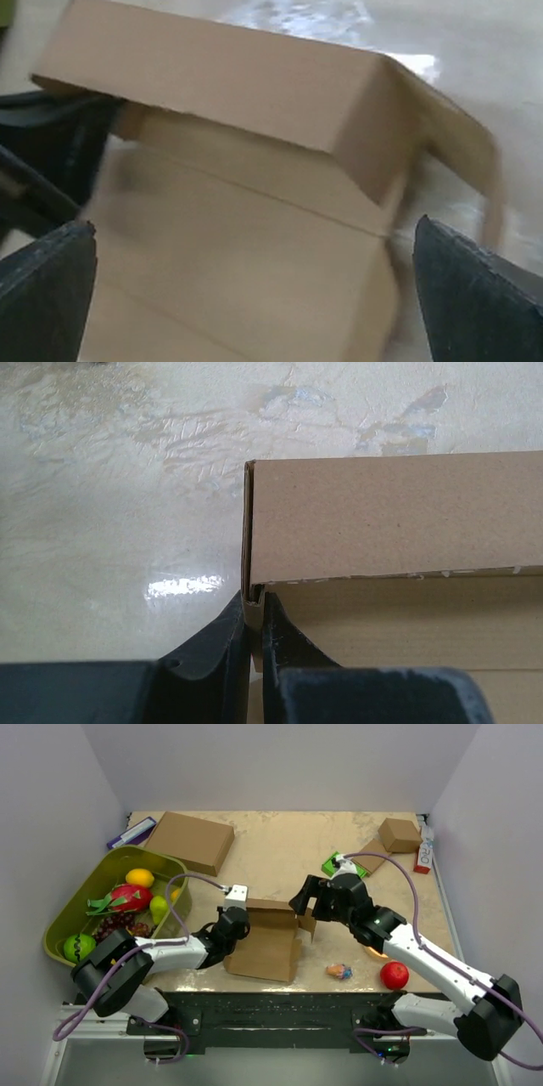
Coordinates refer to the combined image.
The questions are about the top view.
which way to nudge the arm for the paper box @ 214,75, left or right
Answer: left
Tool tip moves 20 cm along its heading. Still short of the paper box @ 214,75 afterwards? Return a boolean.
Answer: false
